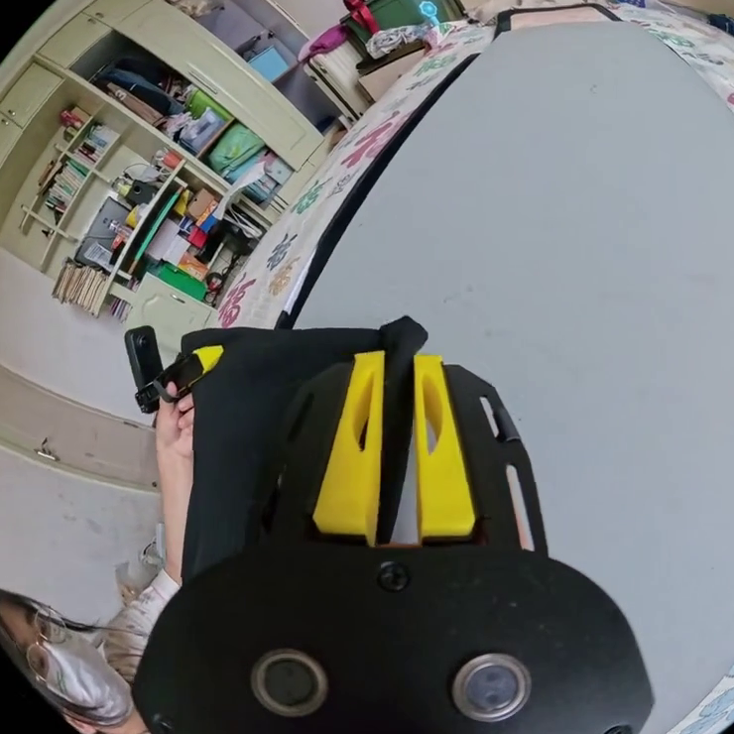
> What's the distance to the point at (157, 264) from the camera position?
approx. 245.6 cm
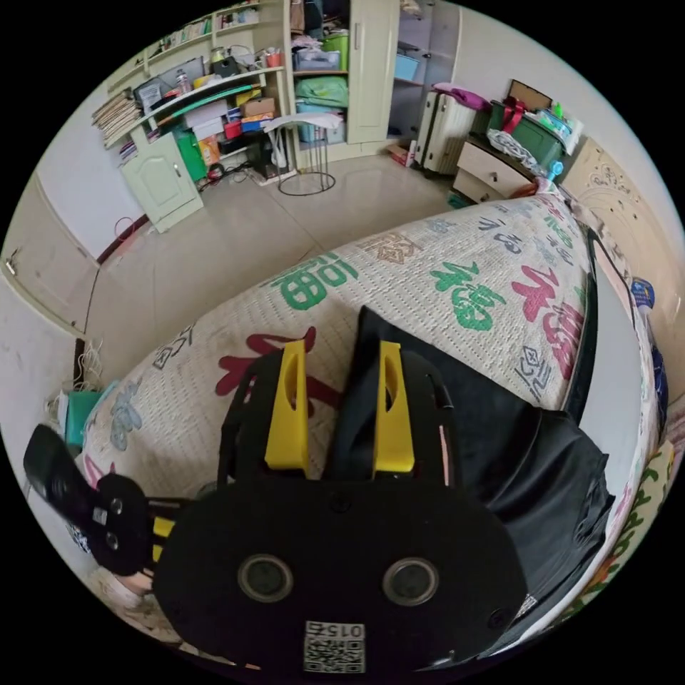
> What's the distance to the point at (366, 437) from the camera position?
approx. 29.1 cm
